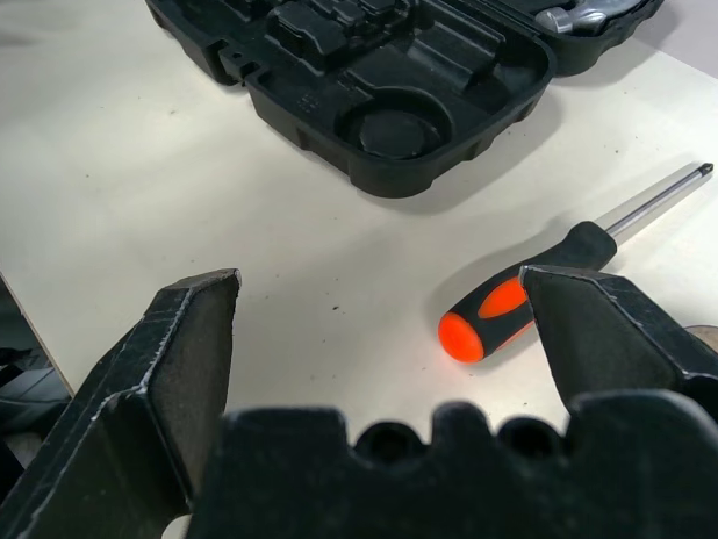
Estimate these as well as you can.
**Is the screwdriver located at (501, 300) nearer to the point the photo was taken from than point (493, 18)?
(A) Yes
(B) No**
(A)

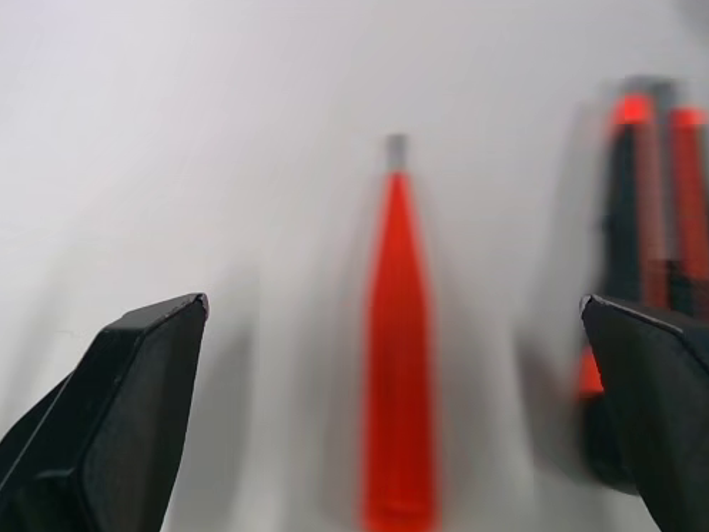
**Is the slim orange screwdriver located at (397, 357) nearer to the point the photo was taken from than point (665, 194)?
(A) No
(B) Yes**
(B)

